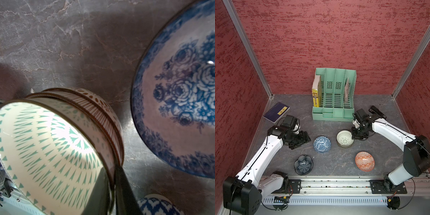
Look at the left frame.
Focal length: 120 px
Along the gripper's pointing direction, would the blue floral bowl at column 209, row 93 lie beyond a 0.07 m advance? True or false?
False

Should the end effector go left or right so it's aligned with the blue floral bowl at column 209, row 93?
Right

